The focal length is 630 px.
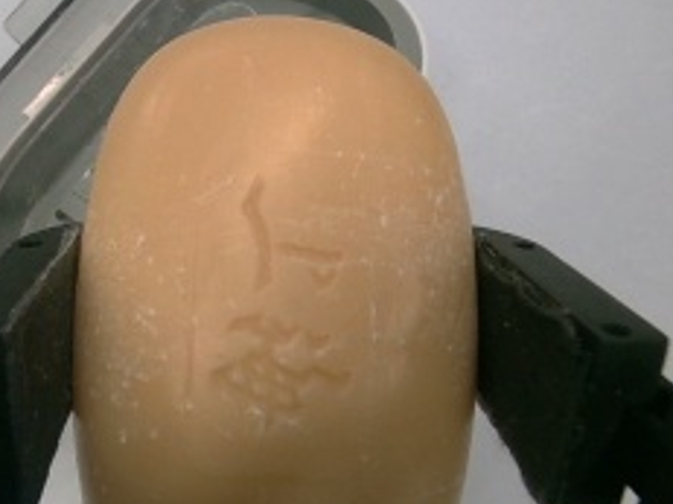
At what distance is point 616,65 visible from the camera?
0.230 metres

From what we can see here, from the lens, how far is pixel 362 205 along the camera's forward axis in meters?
0.082

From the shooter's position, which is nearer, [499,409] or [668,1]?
[499,409]

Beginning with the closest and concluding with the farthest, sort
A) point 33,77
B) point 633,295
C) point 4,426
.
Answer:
1. point 4,426
2. point 33,77
3. point 633,295

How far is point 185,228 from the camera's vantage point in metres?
0.077

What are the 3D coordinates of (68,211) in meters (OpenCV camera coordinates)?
(-0.071, -0.011, 0.160)

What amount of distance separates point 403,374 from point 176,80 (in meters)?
0.050

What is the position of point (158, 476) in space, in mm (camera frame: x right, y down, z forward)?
(-21, 27, 73)

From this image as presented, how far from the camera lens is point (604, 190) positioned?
0.219 metres

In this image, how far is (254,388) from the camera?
0.074m

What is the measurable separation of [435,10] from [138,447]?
0.195 m

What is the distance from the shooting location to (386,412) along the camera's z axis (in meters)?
0.078

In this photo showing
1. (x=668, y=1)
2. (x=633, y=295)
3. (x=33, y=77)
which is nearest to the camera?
(x=33, y=77)

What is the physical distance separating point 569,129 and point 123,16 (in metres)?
0.147

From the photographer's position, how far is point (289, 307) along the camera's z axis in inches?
2.98

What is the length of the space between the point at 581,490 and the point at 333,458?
0.030 m

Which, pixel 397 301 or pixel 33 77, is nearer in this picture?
pixel 397 301

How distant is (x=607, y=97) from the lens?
0.227 meters

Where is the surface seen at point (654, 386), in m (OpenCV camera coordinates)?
(0.035, 0.015, 0.077)

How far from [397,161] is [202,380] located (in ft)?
0.126

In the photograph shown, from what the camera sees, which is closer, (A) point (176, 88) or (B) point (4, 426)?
(B) point (4, 426)

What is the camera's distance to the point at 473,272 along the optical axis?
9.6cm

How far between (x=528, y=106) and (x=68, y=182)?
0.149 m
